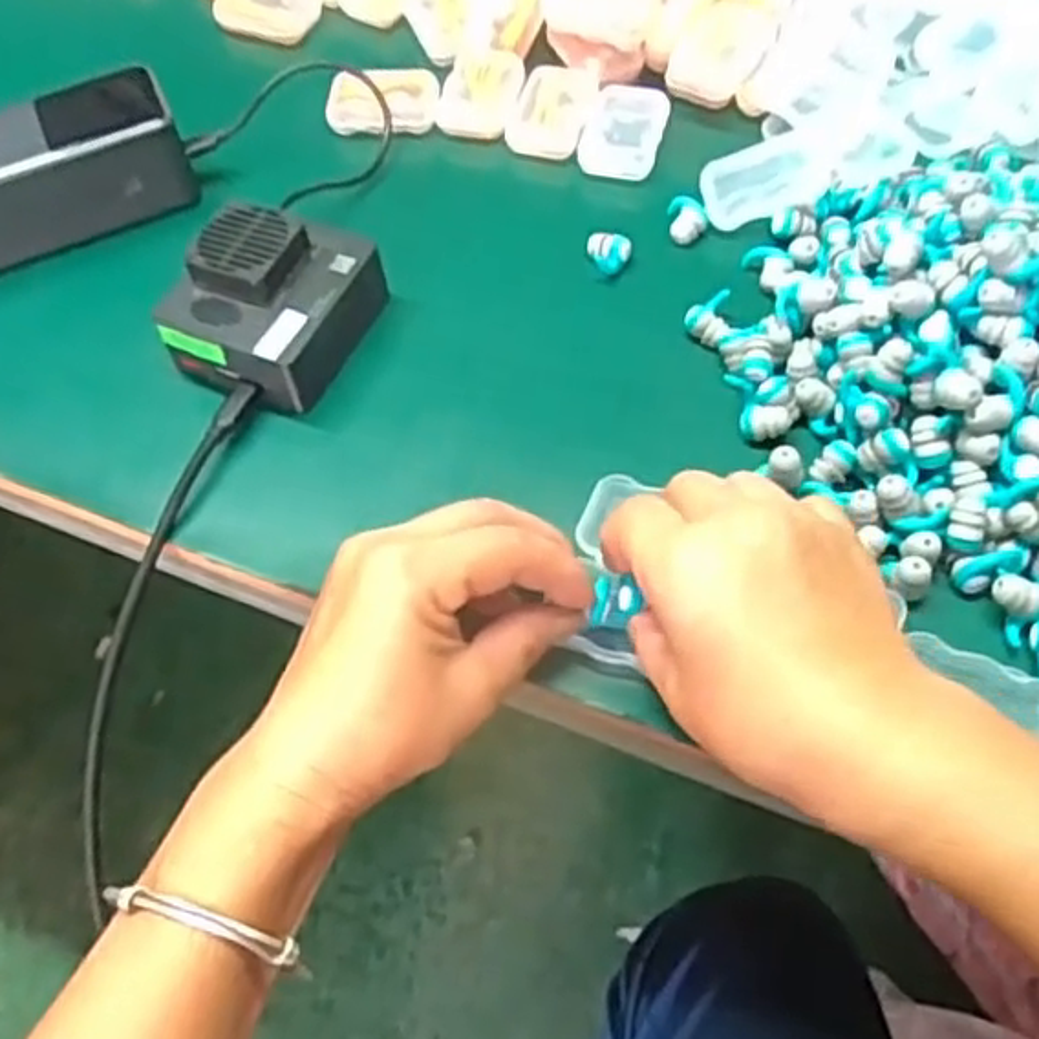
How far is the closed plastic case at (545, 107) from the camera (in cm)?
55.4
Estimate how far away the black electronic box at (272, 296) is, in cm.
47.0
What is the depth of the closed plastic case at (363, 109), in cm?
55.5
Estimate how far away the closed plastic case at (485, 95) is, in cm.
56.1
